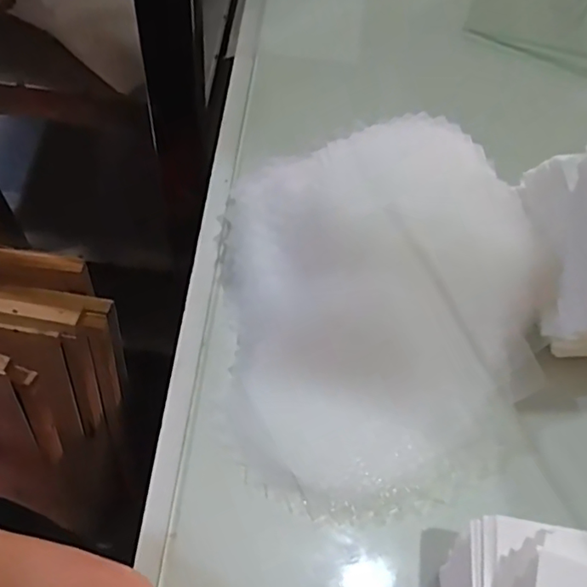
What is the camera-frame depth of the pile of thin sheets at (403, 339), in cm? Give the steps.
Edges: (382, 121), (382, 512)
Physical span across the line of sight: about 19.5 cm
Apparent span = 512 - 121 = 391 px
Focal length: about 580 px
Depth = focal length * physical span / apparent span = 580 * 19.5 / 391 = 28.9 cm
